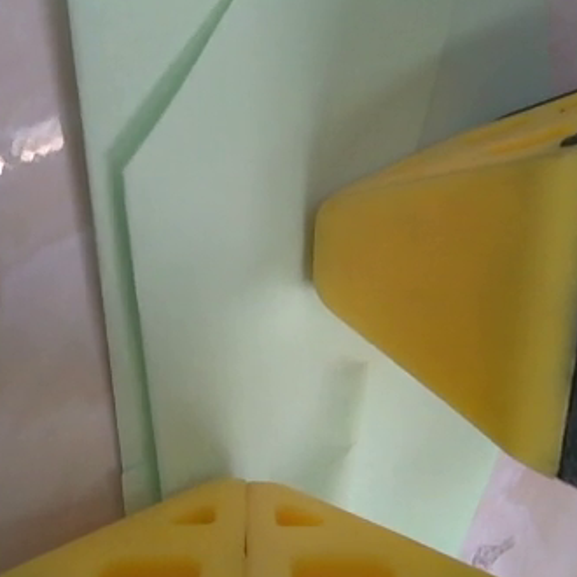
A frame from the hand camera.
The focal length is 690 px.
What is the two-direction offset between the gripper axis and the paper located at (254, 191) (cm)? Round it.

Getting the TCP in line with the paper located at (254, 191) takes 0 centimeters to the right and 4 centimeters up.

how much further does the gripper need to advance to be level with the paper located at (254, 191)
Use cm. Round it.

The paper located at (254, 191) lies ahead of the gripper tips, along the gripper axis, by 2 centimeters.

